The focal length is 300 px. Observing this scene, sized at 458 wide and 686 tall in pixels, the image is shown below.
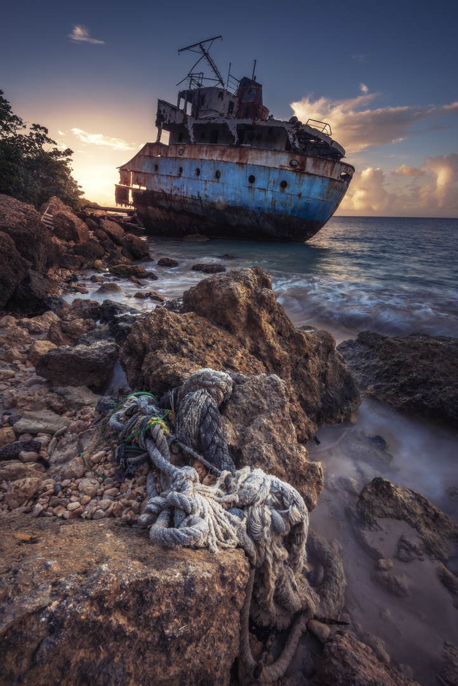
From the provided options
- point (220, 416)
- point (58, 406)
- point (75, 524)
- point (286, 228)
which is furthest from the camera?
point (286, 228)

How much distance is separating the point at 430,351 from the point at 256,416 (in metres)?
3.07

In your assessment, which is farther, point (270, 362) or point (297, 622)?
point (270, 362)

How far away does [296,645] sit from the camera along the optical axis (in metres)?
1.55

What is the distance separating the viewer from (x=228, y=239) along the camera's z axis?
1930cm

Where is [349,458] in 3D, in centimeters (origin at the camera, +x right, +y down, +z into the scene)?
(122, 117, 303)

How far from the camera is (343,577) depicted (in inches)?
78.2

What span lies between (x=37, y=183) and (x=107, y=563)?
61.2 feet

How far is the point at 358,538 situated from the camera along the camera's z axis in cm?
228

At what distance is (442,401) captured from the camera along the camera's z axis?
3449mm

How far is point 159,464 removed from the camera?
5.50 feet

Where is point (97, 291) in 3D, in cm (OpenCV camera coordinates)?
(-328, -129, 745)

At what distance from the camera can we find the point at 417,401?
140 inches

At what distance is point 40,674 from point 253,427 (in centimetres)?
143

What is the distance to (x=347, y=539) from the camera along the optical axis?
7.52 ft

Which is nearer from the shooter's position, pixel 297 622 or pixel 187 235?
pixel 297 622

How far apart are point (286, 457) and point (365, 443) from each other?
1690 millimetres

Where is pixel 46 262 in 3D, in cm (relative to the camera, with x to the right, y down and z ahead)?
(-390, -172, 636)

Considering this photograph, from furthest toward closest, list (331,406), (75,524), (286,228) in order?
(286,228) → (331,406) → (75,524)

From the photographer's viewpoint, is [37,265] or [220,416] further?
[37,265]

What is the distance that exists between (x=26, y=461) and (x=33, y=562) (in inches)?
47.3

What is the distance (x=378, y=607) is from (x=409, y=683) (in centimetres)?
45

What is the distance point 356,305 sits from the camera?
336 inches
